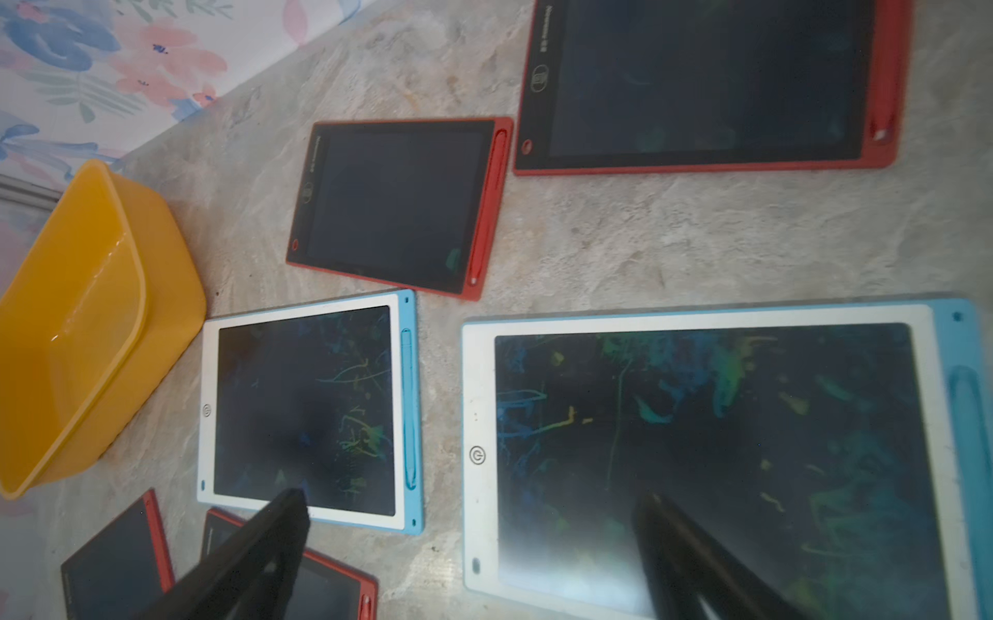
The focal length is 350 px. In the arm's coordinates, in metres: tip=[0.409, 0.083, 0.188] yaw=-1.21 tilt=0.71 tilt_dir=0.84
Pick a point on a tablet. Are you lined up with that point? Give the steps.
Tablet: pixel (308, 377)
Spot straight below the gripper: (569, 418)
Offset right in the image ≈ -0.252 m
Offset up in the image ≈ 0.023 m
Image right, in the arm's axes = (cos(yaw), sin(yaw)) = (cos(-1.21), sin(-1.21)) = (0.353, -0.936)
Image up, in the arm's axes = (-sin(yaw), cos(yaw)) = (0.936, 0.353)
Move = offset right × image right + offset up × image up = -0.252 × (0.353, -0.936) + 0.023 × (0.936, 0.353) = (-0.067, 0.244) m
Target = tip + move = (0.409, 0.083) + (-0.067, 0.244) = (0.342, 0.327) m
Length of the move = √((-0.067)² + 0.244²) = 0.253 m
Lined up (within 0.02 m)? 0.253 ≥ 0.02, so no
